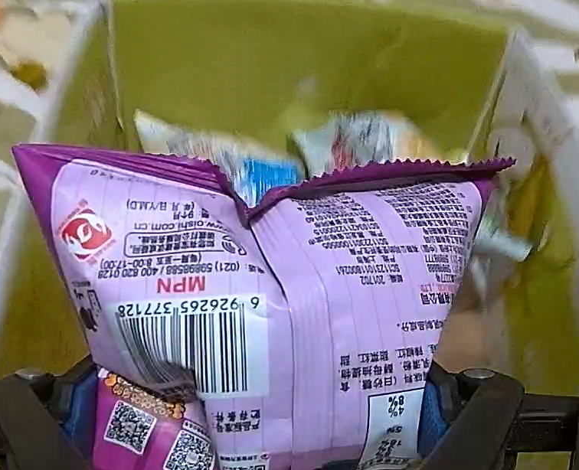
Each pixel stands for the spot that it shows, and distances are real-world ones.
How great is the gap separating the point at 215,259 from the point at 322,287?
2.2 centimetres

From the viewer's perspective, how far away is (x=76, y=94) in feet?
0.821

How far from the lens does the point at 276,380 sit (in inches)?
4.22

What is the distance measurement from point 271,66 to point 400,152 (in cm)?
9.6

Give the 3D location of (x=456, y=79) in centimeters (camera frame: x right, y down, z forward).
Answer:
(10.5, -9.6, 33.5)

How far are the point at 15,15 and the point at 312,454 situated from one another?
0.827 meters

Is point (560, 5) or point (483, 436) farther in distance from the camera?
point (560, 5)

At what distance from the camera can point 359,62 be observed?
328 mm

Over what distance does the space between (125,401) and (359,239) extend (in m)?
0.059

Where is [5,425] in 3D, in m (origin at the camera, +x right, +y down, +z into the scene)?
(-0.045, 0.031, 0.080)

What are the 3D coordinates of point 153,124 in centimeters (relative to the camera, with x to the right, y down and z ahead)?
(-7.7, -6.3, 31.4)

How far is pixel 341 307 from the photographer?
11.3cm

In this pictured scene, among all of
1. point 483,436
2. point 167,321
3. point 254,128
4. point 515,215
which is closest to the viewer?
point 483,436

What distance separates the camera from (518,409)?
9.2cm

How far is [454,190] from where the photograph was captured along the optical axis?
0.131 meters

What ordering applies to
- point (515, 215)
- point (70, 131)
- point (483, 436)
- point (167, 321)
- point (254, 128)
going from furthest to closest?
point (254, 128), point (515, 215), point (70, 131), point (167, 321), point (483, 436)

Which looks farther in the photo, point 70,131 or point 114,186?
point 70,131

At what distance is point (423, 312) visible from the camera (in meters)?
0.117

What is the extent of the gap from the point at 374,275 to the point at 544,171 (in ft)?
0.695

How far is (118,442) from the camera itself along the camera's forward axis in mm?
106

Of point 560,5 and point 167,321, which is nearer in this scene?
point 167,321

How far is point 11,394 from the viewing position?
91 millimetres

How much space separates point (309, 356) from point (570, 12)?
1009 millimetres
